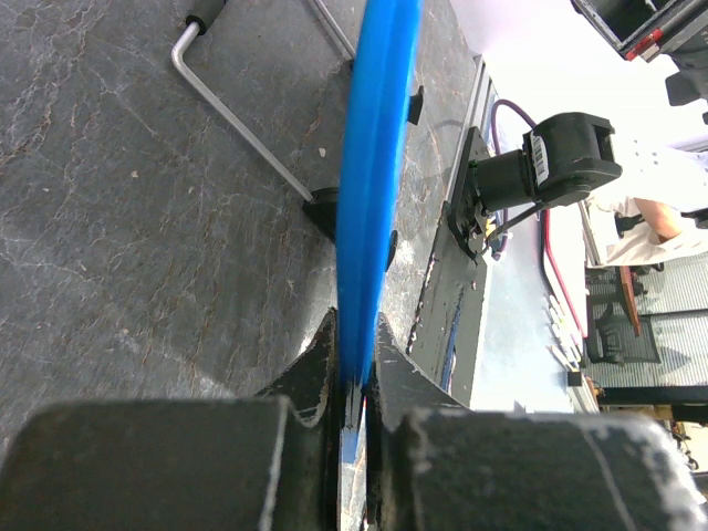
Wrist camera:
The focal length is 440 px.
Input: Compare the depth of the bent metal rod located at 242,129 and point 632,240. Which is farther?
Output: Point 632,240.
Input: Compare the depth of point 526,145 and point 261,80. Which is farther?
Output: Point 526,145.
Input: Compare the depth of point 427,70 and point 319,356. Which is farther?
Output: Point 427,70.
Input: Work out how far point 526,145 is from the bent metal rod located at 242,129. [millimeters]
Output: 352 millimetres.
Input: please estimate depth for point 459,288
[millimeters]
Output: 439 millimetres.
